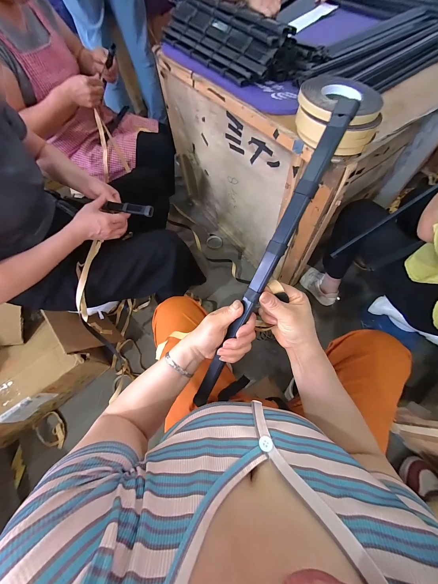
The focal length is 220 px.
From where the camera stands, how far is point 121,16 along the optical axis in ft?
3.570

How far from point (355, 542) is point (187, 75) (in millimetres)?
1031

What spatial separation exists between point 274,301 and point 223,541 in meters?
0.235

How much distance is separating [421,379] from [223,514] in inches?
40.53

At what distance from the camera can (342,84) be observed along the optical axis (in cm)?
45.1

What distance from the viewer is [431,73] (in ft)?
2.010

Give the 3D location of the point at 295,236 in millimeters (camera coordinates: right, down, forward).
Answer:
(259, -188, 748)

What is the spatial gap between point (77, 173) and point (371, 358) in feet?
2.866

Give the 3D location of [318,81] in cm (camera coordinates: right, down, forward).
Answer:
(20.8, -44.0, 45.9)

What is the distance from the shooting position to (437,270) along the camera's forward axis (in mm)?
518

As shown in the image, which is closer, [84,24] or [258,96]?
[258,96]

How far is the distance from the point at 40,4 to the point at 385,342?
1.405 meters

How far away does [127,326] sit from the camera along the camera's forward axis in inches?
39.54

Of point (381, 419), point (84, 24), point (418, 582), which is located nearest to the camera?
point (418, 582)

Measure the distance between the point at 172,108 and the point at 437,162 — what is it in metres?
1.455

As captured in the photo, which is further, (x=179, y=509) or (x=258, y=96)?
(x=258, y=96)

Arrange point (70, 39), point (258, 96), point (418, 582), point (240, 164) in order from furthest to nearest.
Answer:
point (70, 39) > point (240, 164) > point (258, 96) > point (418, 582)

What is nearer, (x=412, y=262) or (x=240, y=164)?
(x=412, y=262)

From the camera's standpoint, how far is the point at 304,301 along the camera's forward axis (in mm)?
321

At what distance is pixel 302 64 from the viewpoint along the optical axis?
1.895 feet

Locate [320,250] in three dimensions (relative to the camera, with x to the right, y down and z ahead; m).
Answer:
(0.472, -0.193, 1.028)

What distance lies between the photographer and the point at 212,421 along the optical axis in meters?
0.268

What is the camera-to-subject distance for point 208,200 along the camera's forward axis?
45.31 inches
